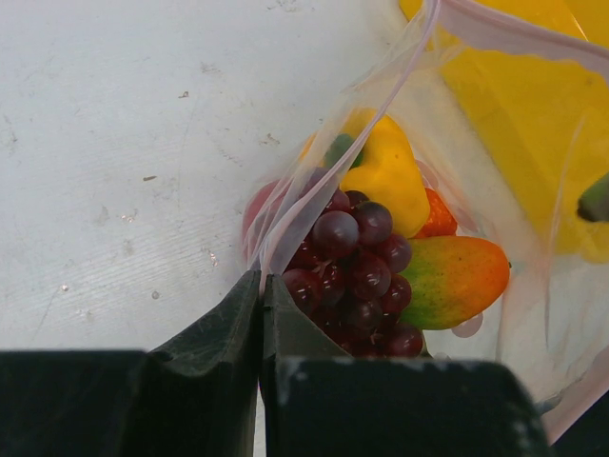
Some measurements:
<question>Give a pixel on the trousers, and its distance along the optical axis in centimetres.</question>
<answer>Not in frame.</answer>
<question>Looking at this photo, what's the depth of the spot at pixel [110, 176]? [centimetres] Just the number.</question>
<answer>37.3</answer>
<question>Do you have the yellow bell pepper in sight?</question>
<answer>Yep.</answer>
